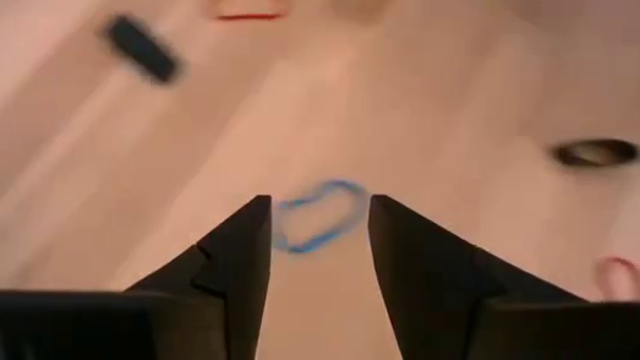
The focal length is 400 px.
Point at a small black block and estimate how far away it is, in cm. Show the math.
Pixel: (133, 41)
Opposite edges: (113, 19), (172, 78)
Size in pixels = √((172 - 113)² + (78 - 19)²) = 83 px
Physical size ≈ 5.9 cm
Distance = focal length · physical size / size in pixels = 400 · 5.9 / 83 = 28.4 cm
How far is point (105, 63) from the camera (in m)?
0.292
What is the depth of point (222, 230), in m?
0.081
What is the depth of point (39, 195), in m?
0.262
